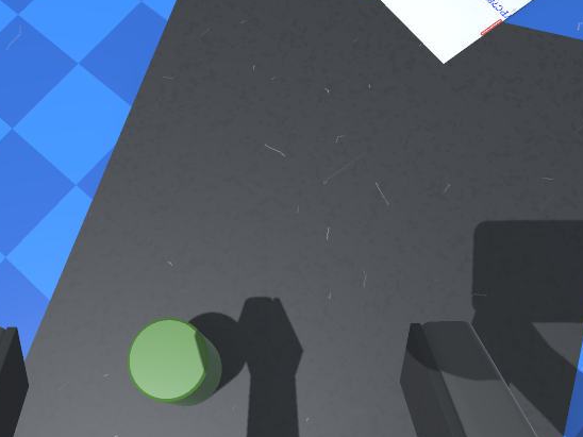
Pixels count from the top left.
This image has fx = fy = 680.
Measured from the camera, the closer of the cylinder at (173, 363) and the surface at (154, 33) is the cylinder at (173, 363).
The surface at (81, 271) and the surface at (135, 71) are 3.7 inches apart.
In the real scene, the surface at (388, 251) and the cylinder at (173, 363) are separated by 3.9 inches, point to point.
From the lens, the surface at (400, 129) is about 11.5 inches away.
